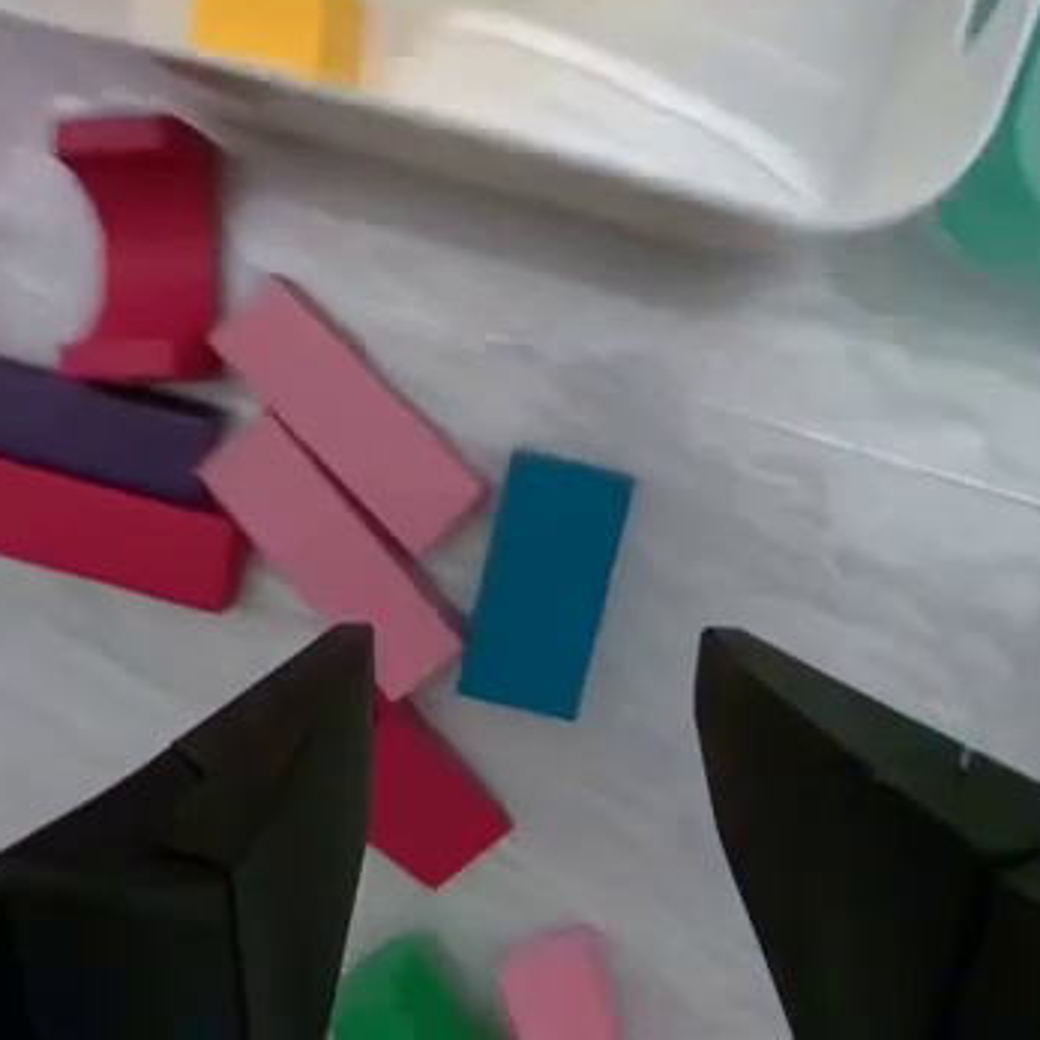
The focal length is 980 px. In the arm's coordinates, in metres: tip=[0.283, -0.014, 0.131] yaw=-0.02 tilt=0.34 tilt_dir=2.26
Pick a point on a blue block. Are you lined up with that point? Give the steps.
Blue block: at (564, 499)
Spot straight below the gripper: (621, 527)
Gap right in the picture ≈ -0.013 m
Gap up in the picture ≈ 0.007 m
Picture right, in the arm's axes = (cos(yaw), sin(yaw)) = (cos(-0.02), sin(-0.02)) = (1.000, -0.020)
Picture up, in the arm's axes = (-sin(yaw), cos(yaw)) = (0.020, 1.000)
Move = gap right · picture right + gap up · picture up = -0.013 · (1.000, -0.020) + 0.007 · (0.020, 1.000) = (-0.013, 0.007) m
New position = tip + move = (0.283, -0.014) + (-0.013, 0.007) = (0.270, -0.007) m
Distance to move = √((-0.013)² + 0.007²) = 0.015 m
Lined up (within 0.02 m)? 0.015 < 0.02, so yes
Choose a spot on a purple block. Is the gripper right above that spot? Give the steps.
Purple block: at (124, 439)
Spot straight below the gripper: (621, 527)
Gap right in the picture ≈ -0.122 m
Gap up in the picture ≈ 0.020 m
Picture right, in the arm's axes = (cos(yaw), sin(yaw)) = (cos(-0.02), sin(-0.02)) = (1.000, -0.020)
Picture up, in the arm's axes = (-sin(yaw), cos(yaw)) = (0.020, 1.000)
Move = gap right · picture right + gap up · picture up = -0.122 · (1.000, -0.020) + 0.020 · (0.020, 1.000) = (-0.122, 0.022) m
New position = tip + move = (0.283, -0.014) + (-0.122, 0.022) = (0.161, 0.008) m
Distance to move = √((-0.122)² + 0.022²) = 0.124 m
Lined up (within 0.02 m)? 0.124 ≥ 0.02, so no
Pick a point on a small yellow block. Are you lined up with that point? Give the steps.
Small yellow block: at (277, 7)
Spot straight below the gripper: (621, 527)
Gap right in the picture ≈ -0.073 m
Gap up in the picture ≈ 0.114 m
Picture right, in the arm's axes = (cos(yaw), sin(yaw)) = (cos(-0.02), sin(-0.02)) = (1.000, -0.020)
Picture up, in the arm's axes = (-sin(yaw), cos(yaw)) = (0.020, 1.000)
Move = gap right · picture right + gap up · picture up = -0.073 · (1.000, -0.020) + 0.114 · (0.020, 1.000) = (-0.071, 0.115) m
New position = tip + move = (0.283, -0.014) + (-0.071, 0.115) = (0.212, 0.101) m
Distance to move = √((-0.071)² + 0.115²) = 0.135 m
Lined up (within 0.02 m)? 0.135 ≥ 0.02, so no
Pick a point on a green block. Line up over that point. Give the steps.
Green block: at (385, 990)
Spot straight below the gripper: (621, 527)
Gap right in the picture ≈ -0.056 m
Gap up in the picture ≈ -0.117 m
Picture right, in the arm's axes = (cos(yaw), sin(yaw)) = (cos(-0.02), sin(-0.02)) = (1.000, -0.020)
Picture up, in the arm's axes = (-sin(yaw), cos(yaw)) = (0.020, 1.000)
Move = gap right · picture right + gap up · picture up = -0.056 · (1.000, -0.020) + (-0.117) · (0.020, 1.000) = (-0.058, -0.116) m
New position = tip + move = (0.283, -0.014) + (-0.058, -0.116) = (0.225, -0.130) m
Distance to move = √((-0.058)² + (-0.116)²) = 0.130 m
Lined up already (within 0.02 m)? 0.130 ≥ 0.02, so no
